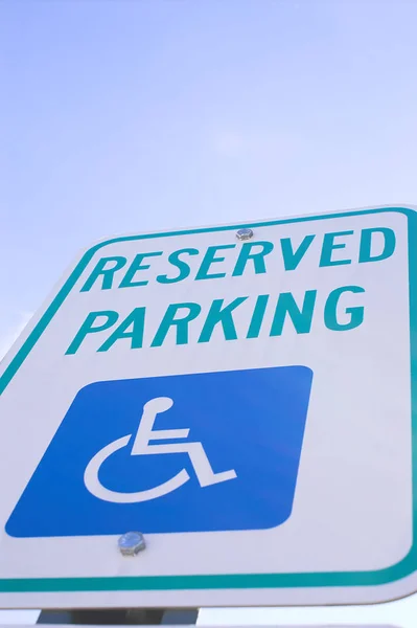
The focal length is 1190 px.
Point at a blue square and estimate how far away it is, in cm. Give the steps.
Location: (171, 456)
Edges: (21, 496), (305, 419)
Span in the image = √((305 − 21)² + (496 − 419)²) = 294 px
Physical span ≈ 17.7 cm
Distance from the camera = focal length × physical span ÷ span in the image = 1190 × 17.7 ÷ 294 = 71.6 cm
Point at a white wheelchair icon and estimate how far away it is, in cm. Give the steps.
Location: (154, 449)
Edges: (85, 471), (233, 469)
Span in the image = √((233 − 85)² + (471 − 469)²) = 148 px
Physical span ≈ 8.9 cm
Distance from the camera = focal length × physical span ÷ span in the image = 1190 × 8.9 ÷ 148 = 71.6 cm
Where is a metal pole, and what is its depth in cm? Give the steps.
Location: (120, 617)
Edges: (39, 617), (198, 614)
Span in the image = √((198 − 39)² + (617 − 614)²) = 159 px
Physical span ≈ 8.5 cm
Distance from the camera = focal length × physical span ÷ span in the image = 1190 × 8.5 ÷ 159 = 63.6 cm
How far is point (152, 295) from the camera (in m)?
0.908
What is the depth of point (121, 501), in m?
0.686
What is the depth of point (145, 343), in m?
0.840
